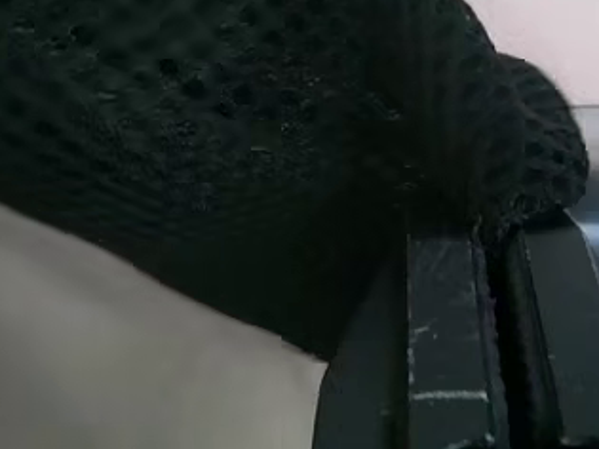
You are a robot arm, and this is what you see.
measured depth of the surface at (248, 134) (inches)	4
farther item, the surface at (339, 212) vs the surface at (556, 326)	surface at (339, 212)
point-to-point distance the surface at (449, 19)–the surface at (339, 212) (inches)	1
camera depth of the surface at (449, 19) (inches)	3
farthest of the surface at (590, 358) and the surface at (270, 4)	surface at (270, 4)
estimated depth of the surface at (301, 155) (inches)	4
